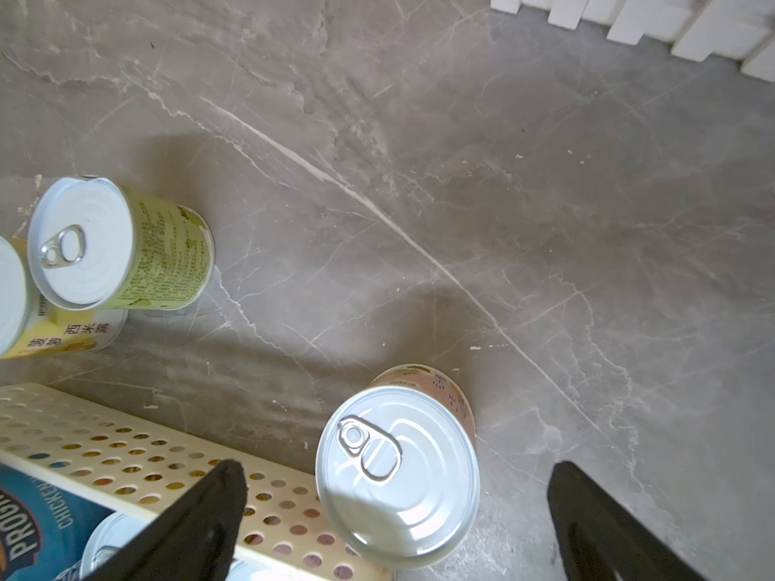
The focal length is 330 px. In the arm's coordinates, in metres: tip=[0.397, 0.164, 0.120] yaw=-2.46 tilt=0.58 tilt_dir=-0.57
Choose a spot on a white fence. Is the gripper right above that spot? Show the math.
White fence: pixel (766, 27)
Spot straight below the gripper: (416, 422)
Gap right in the image ≈ 0.170 m
Gap up in the image ≈ 0.181 m
Image right, in the arm's axes = (cos(yaw), sin(yaw)) = (cos(-2.46), sin(-2.46)) = (-0.777, -0.630)
Image up, in the arm's axes = (-sin(yaw), cos(yaw)) = (0.630, -0.777)
Move = gap right × image right + gap up × image up = 0.170 × (-0.777, -0.630) + 0.181 × (0.630, -0.777) = (-0.018, -0.248) m
New position = tip + move = (0.397, 0.164) + (-0.018, -0.248) = (0.379, -0.084) m
Length of the move = √((-0.018)² + (-0.248)²) = 0.249 m
Lined up (within 0.02 m)? 0.249 ≥ 0.02, so no
